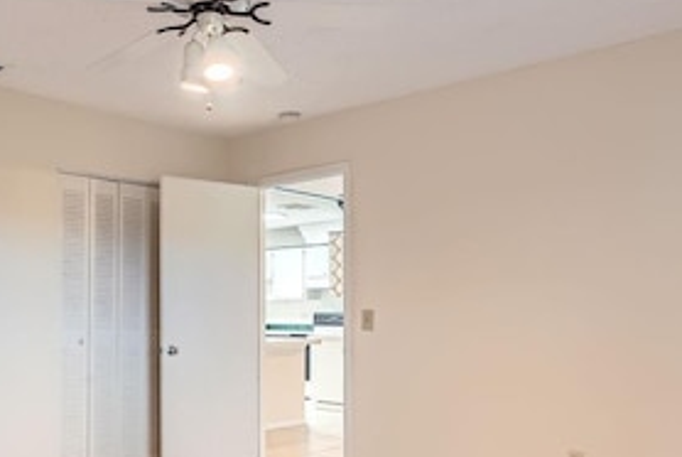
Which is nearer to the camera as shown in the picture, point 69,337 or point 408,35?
point 408,35

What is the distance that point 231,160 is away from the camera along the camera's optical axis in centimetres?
538

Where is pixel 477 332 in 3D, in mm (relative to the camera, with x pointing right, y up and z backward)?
(706, -574, -4077)

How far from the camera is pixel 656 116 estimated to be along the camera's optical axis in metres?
3.67

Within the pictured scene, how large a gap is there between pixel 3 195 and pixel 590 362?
3.16 meters

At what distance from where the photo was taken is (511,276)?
4009 mm

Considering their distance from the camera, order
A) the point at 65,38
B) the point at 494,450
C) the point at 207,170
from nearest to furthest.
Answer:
the point at 65,38 → the point at 494,450 → the point at 207,170

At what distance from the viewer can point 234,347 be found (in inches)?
191

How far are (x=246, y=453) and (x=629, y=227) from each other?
2.72 metres

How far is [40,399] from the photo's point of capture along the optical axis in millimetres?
3993

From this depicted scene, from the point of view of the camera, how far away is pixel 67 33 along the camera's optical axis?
3259 mm

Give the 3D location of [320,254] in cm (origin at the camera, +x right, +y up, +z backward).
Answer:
(-30, -36, -954)

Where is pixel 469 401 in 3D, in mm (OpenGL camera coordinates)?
(676, -944, -4050)

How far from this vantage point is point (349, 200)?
4635mm

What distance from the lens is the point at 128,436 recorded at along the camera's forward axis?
14.8 ft

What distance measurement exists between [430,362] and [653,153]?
4.89 ft

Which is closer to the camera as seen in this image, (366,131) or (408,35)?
(408,35)

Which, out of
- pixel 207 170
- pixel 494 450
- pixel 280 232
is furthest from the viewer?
pixel 280 232

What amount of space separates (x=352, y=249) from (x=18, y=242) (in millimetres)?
1964

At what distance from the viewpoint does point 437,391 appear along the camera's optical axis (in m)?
4.16

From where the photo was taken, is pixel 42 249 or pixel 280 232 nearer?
pixel 42 249

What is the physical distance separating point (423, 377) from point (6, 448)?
238cm

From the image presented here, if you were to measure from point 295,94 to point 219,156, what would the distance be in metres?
1.20
